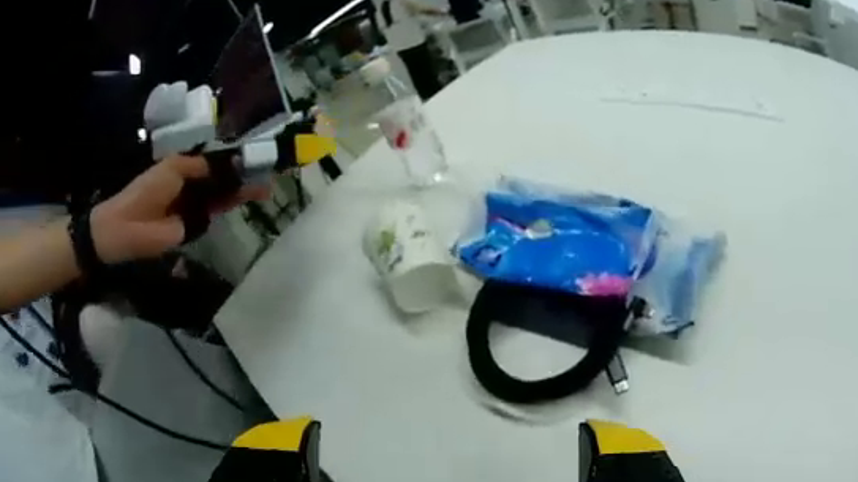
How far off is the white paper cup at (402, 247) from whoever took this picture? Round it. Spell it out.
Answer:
Twenty-seven centimetres.
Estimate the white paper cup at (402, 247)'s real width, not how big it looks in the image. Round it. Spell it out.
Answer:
Five centimetres.
